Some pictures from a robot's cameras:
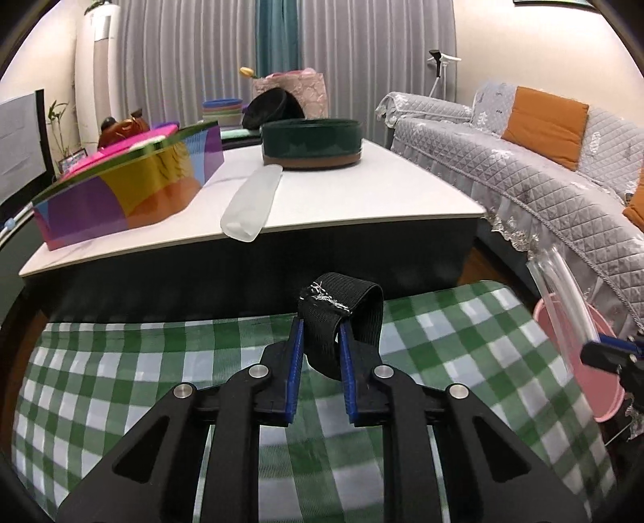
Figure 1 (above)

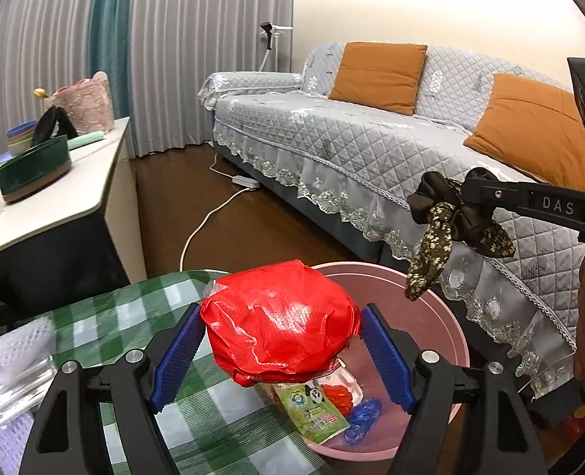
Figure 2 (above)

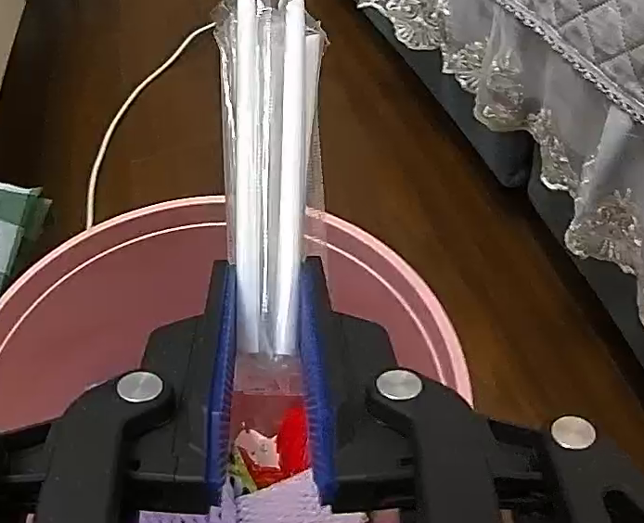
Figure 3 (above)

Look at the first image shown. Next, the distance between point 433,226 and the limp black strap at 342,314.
about 0.136 metres

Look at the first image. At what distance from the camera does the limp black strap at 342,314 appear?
about 0.114 metres

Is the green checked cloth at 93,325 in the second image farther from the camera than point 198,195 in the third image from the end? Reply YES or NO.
NO

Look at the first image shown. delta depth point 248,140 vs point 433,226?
about 0.302 metres

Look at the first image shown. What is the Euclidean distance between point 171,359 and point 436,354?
about 0.247 metres

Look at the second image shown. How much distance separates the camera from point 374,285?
about 0.333 metres

